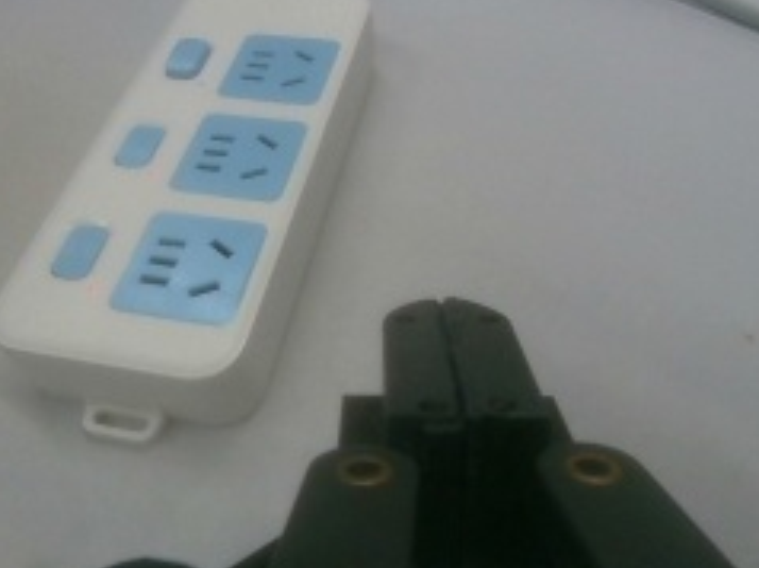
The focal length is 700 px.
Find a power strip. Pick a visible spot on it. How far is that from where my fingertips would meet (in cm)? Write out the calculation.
Where the fingertips would meet: at (433, 349), depth: about 11.2 cm
Power strip: at (189, 193), depth: about 20.1 cm
Forward = object depth - fingertip depth = 20.1 - 11.2 = 8.9 cm
Right of the fingertips: about -6.3 cm
Down from the fingertips: about -4.0 cm
Total distance = sqrt(forward^2 + right^2 + down^2) = sqrt(8.9^2 + (-6.3)^2 + (-4.0)^2) = 11.6 cm
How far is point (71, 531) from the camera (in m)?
0.177
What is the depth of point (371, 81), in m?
0.271
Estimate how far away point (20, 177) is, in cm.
25.1
